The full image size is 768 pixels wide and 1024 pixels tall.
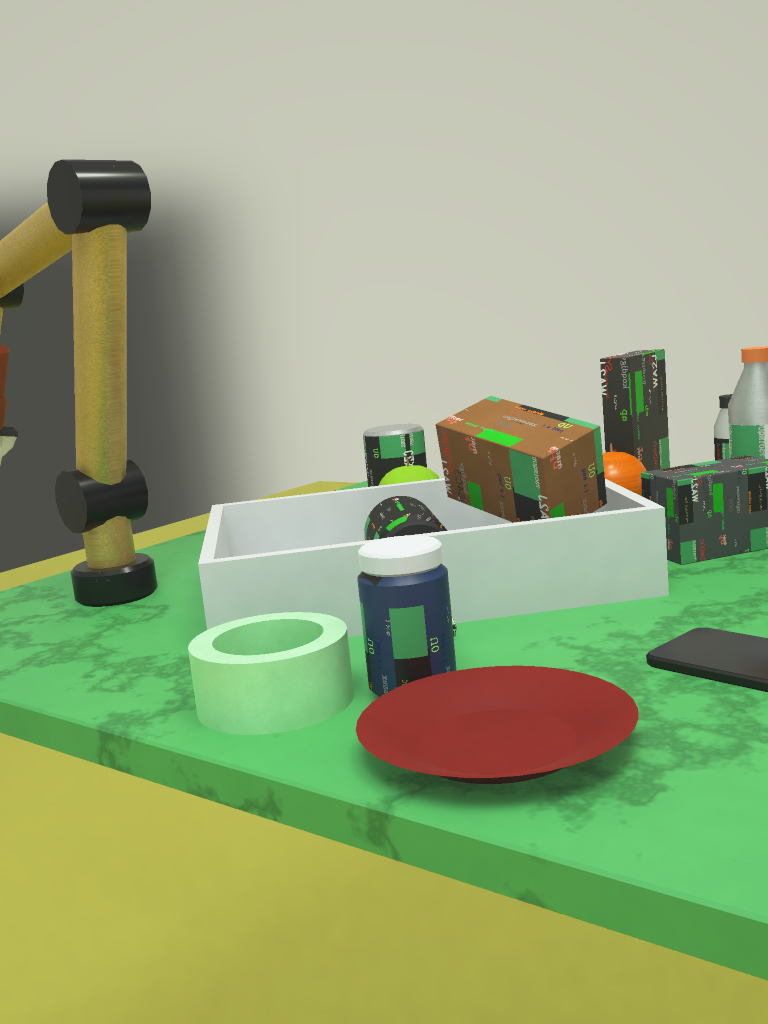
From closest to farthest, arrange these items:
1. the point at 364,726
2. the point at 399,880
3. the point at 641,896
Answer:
the point at 641,896 → the point at 364,726 → the point at 399,880

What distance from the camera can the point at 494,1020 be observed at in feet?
5.83

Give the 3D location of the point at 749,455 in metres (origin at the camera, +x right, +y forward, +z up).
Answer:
(0.361, 1.050, 0.056)

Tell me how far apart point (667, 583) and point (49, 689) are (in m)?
0.50

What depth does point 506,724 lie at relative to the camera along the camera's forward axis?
647 mm

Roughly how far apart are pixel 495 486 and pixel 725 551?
231 mm

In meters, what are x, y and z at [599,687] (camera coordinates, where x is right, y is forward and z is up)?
(0.133, 0.655, -0.108)

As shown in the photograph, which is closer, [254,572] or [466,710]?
[466,710]

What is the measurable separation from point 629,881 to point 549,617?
39.1 cm

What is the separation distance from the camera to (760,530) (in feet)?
3.25

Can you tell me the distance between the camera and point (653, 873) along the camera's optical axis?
479 millimetres

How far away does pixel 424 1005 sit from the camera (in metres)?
1.83

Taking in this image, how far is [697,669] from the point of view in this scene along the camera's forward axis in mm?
700

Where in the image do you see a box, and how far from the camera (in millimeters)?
(522, 461), 890 millimeters

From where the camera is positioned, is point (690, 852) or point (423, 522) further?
point (423, 522)

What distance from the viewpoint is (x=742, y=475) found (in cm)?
97.6

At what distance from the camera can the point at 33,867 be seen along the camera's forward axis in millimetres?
2439

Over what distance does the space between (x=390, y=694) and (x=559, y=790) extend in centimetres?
14.3
